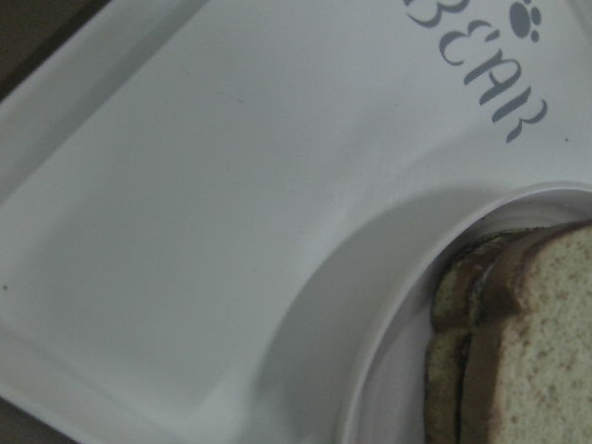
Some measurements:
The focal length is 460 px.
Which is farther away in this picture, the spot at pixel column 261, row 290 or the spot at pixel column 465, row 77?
the spot at pixel column 465, row 77
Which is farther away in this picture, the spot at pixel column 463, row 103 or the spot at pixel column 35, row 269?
the spot at pixel column 463, row 103
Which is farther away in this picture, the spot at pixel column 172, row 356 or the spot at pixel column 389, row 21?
the spot at pixel column 389, row 21
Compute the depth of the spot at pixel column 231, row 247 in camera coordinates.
about 15.4 centimeters
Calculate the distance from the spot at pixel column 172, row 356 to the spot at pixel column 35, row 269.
about 4.8 centimeters
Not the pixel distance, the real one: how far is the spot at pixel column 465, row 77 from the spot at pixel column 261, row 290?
about 12.0 centimeters
